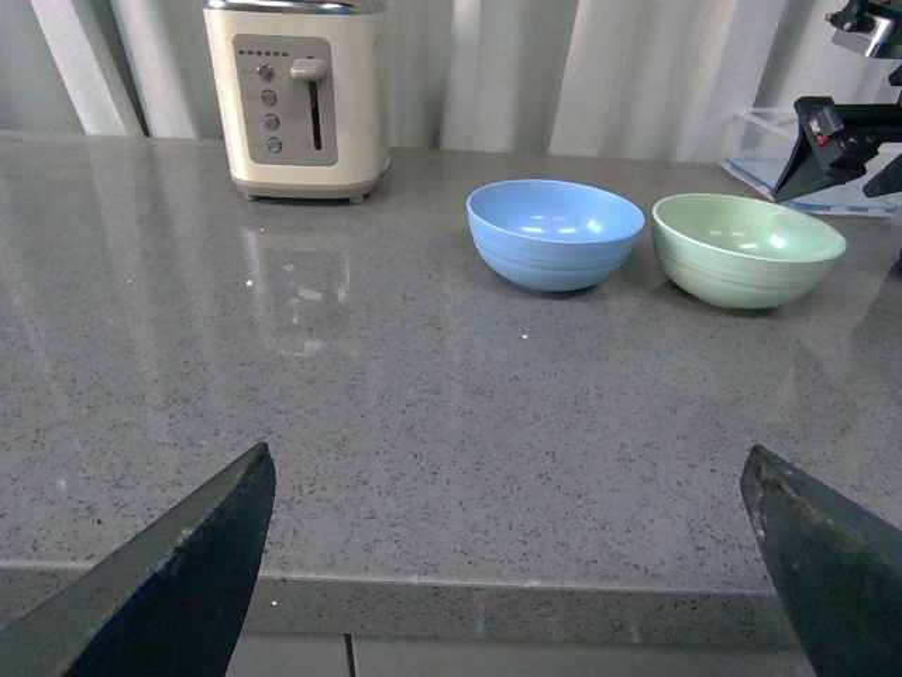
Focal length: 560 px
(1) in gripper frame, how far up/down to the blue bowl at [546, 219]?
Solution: down 0.077 metres
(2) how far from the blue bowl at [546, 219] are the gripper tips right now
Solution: 0.409 metres
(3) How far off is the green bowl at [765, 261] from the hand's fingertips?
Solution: 0.331 metres
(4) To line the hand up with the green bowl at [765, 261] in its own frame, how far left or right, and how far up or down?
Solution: right 0.194 metres, down 0.063 metres
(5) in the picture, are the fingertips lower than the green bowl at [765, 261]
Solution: yes
